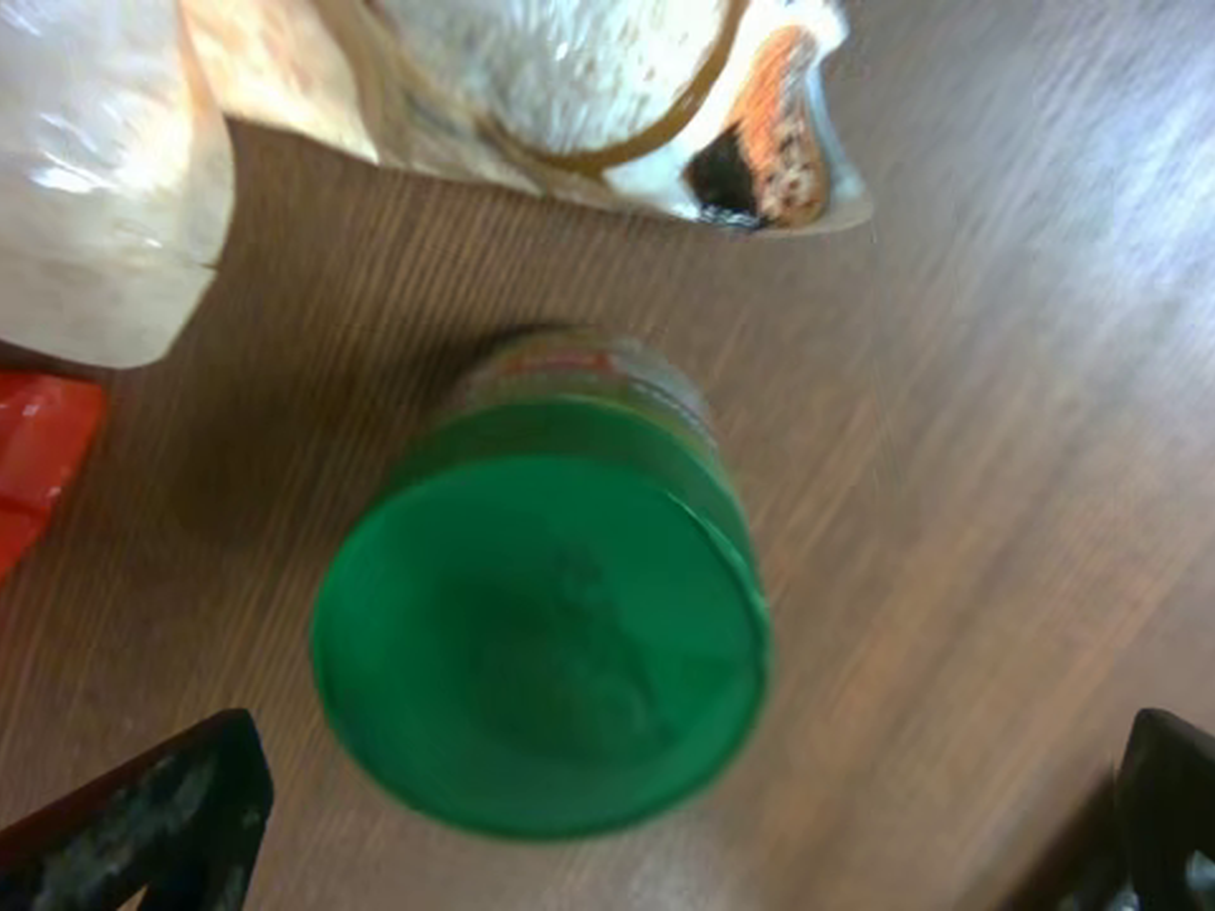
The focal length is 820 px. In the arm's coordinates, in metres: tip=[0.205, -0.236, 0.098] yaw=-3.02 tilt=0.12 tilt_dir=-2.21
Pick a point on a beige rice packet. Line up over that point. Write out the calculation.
Beige rice packet: pixel (639, 105)
Spot straight below the gripper: (686, 642)
Error right in the image ≈ -0.005 m
Error up in the image ≈ 0.073 m
Image right, in the arm's axes = (cos(yaw), sin(yaw)) = (cos(-3.02), sin(-3.02)) = (-0.993, -0.121)
Image up, in the arm's axes = (-sin(yaw), cos(yaw)) = (0.121, -0.993)
Move = error right * image right + error up * image up = -0.005 * (-0.993, -0.121) + 0.073 * (0.121, -0.993) = (0.014, -0.072) m
Goal = tip + move = (0.205, -0.236) + (0.014, -0.072) = (0.219, -0.308) m
Distance to move = sqrt(0.014^2 + (-0.072)^2) = 0.073 m
Lined up already (within 0.02 m)? 0.073 >= 0.02, so no
